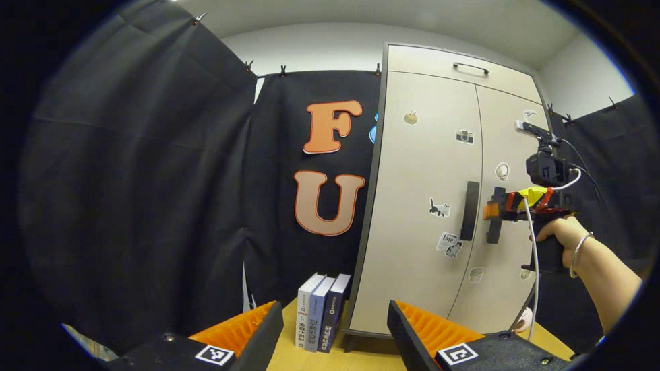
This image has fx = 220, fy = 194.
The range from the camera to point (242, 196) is 103.4 centimeters.
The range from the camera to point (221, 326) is 8.7 centimeters.
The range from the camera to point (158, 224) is 53.3 centimeters.
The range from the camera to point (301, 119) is 107.1 centimeters.
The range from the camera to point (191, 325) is 60.9 centimeters.
